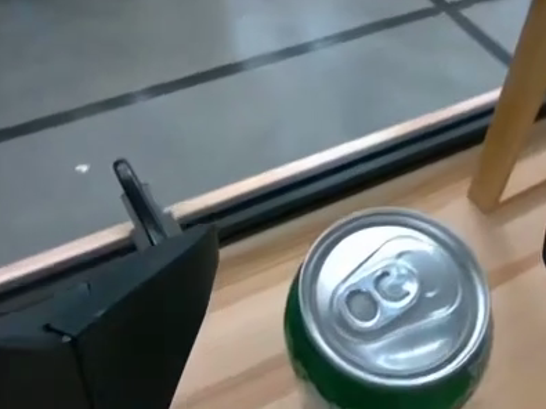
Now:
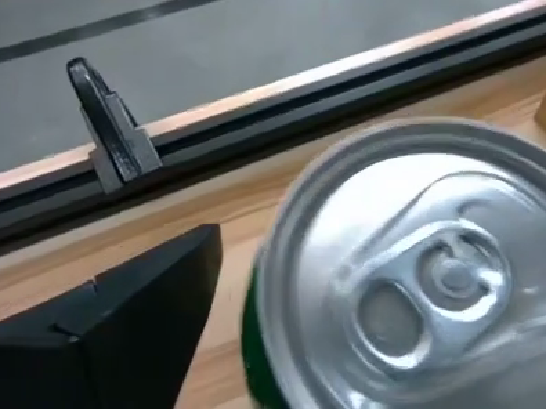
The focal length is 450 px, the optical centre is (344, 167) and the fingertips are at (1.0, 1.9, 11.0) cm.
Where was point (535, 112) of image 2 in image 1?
[467, 191]
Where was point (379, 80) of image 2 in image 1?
[354, 167]
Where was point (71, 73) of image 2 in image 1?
[117, 170]
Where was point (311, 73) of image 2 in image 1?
[300, 166]
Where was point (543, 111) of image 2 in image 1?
[472, 190]
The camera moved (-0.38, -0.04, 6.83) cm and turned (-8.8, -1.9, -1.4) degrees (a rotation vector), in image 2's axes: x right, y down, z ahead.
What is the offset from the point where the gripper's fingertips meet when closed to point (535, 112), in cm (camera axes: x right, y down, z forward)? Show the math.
Match in image 1: (467, 191)
Lens distortion: small
Without the rotation = (467, 191) rotated by (8.8, 1.9, 1.4) degrees = (484, 125)
Shift in x = 484 - 535 = -51 px
Pixels from centre = 484 - 344 = 140 px
Depth = (focal length * move right - pixels from centre * move ahead) / shift = (450 * (-0.38) - 140 * 6.83) / (-51) = (-171 - 956.2) / (-51) = -1127.2 / (-51) = 22.1 cm
Right of the camera = (x - centre x) * depth / focal length = (535 - 344) * 22.1 / 450 = 9.4 cm
Down from the camera = (y - centre y) * depth / focal length = (112 - 167) * 22.1 / 450 = -2.7 cm
Offset = (right, down, depth) - fingertips = (9.4, -2.7, 22.1) - (1.0, 1.9, 11.0) = (8.4, -4.6, 11.1) cm
Would closing now pinch that exact spot? no
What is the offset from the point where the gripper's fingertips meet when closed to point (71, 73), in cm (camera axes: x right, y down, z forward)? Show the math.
Match in image 1: (117, 170)
Lens distortion: small
Without the rotation = (117, 170) rotated by (8.8, 1.9, 1.4) degrees = (134, 96)
Shift in x = 134 - 71 = 63 px
Pixels from centre = 134 - 344 = -210 px
Depth = (focal length * move right - pixels from centre * move ahead) / shift = (450 * (-0.38) - (-210) * 6.83) / 63 = (-171 - (-1434.3)) / 63 = 1263.3 / 63 = 20.1 cm
Right of the camera ≈ -12.4 cm
Down from the camera ≈ -4.2 cm
Offset = (right, down, depth) - fingertips = (-12.4, -4.2, 20.1) - (1.0, 1.9, 11.0) = (-13.4, -6.1, 9.1) cm
Would closing now pinch that exact spot? no
